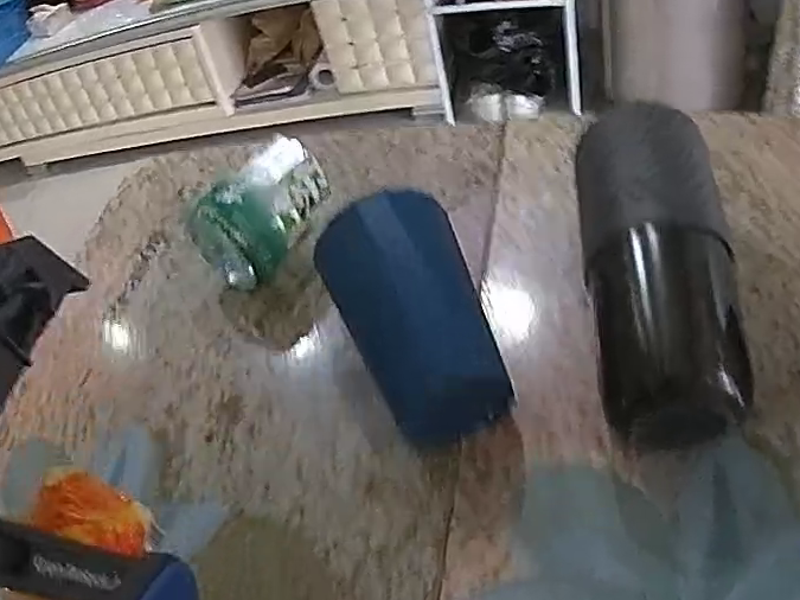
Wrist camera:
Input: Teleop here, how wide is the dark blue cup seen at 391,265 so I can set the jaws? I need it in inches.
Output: approximately 2.4 in
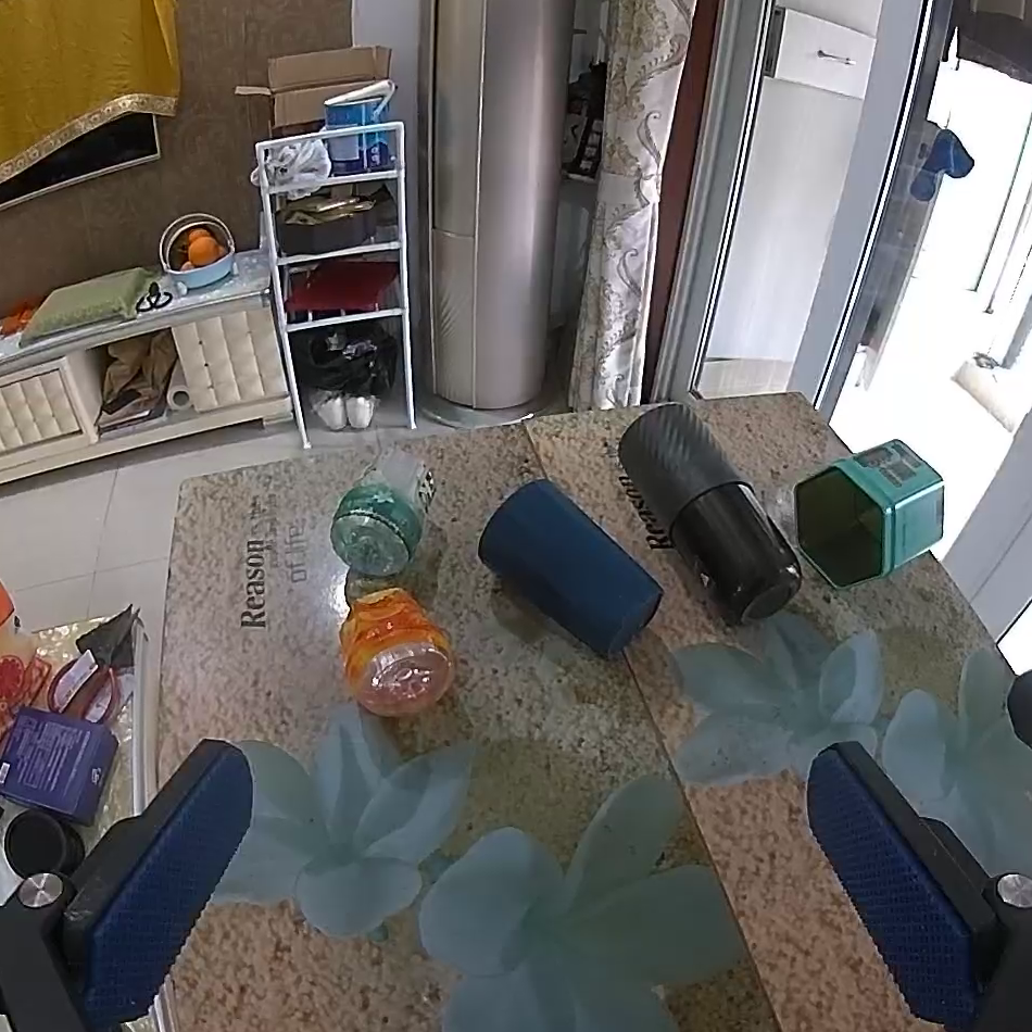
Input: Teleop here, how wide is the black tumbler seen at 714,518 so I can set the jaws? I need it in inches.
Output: approximately 2.6 in
